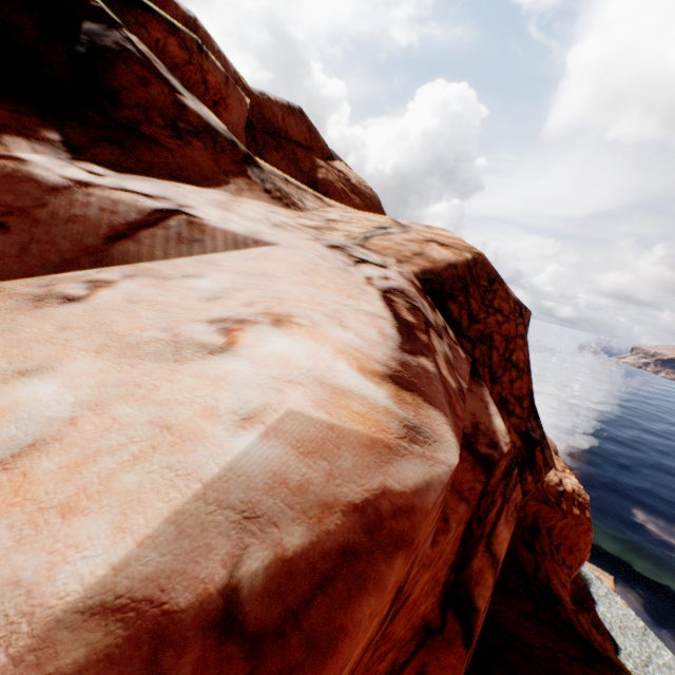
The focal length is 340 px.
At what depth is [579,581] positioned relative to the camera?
23.8m

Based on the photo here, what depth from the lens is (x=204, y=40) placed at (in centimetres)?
1441

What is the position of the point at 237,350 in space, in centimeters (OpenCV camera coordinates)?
(-83, 11, 281)

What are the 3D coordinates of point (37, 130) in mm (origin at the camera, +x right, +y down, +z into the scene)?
(-4845, -3346, 5449)

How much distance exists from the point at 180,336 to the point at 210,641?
2.21m

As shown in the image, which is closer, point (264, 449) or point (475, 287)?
point (264, 449)

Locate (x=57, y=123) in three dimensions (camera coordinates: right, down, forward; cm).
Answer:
(-485, -370, 585)

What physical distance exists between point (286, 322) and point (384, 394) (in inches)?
46.7

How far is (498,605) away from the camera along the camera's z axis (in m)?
8.52

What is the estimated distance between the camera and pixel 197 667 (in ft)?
4.60

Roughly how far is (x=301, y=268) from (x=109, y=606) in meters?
4.11

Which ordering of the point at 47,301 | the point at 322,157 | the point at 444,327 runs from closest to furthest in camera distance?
1. the point at 47,301
2. the point at 444,327
3. the point at 322,157

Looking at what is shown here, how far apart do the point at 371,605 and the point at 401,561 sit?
1.01 ft

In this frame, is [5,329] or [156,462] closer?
[156,462]

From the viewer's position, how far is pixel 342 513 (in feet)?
6.34

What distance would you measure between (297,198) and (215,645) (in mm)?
9567

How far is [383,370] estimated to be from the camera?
3.08m

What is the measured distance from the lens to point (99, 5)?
7.75m

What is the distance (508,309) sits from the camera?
8.03m

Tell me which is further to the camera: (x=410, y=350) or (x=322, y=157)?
(x=322, y=157)

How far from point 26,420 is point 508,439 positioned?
5836mm

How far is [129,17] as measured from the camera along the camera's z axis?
9.28 meters

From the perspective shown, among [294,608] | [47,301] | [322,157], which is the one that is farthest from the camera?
[322,157]
